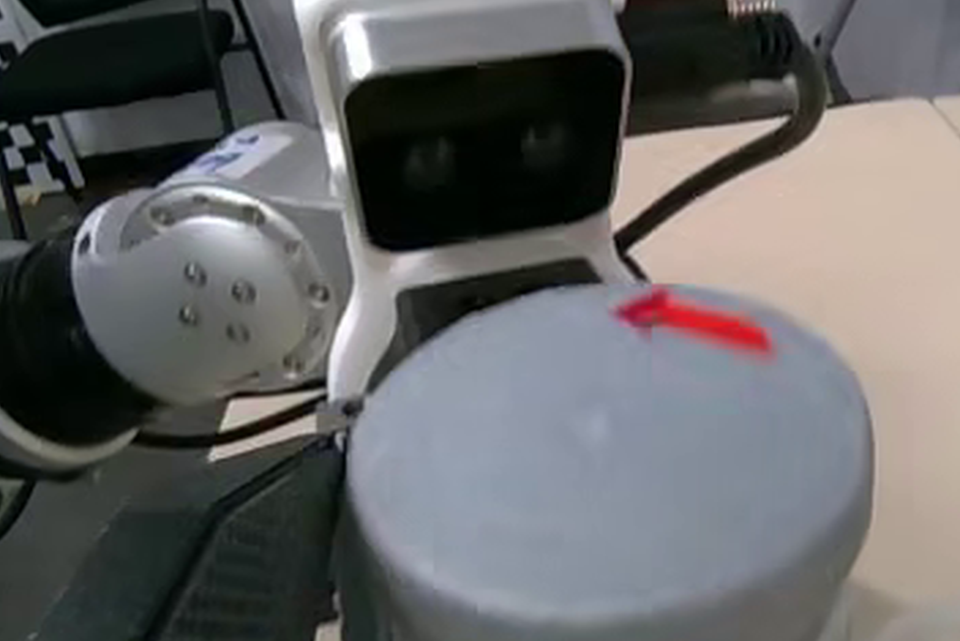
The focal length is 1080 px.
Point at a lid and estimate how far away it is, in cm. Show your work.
Position in the image: (612, 481)
Endpoints: (350, 486), (868, 486)
Apparent span = 868 - 350 = 518 px
Physical span: about 4.4 cm
Distance = focal length * physical span / apparent span = 1080 * 4.4 / 518 = 9.2 cm
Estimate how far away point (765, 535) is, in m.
0.084
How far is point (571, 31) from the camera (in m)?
0.153
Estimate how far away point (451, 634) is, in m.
0.084
